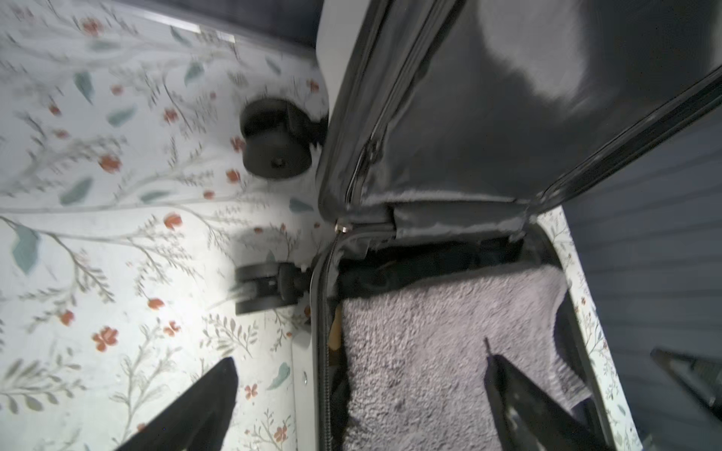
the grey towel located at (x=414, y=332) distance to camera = 21 cm
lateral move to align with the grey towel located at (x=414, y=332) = right by 5 cm
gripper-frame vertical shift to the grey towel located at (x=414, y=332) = down by 8 cm
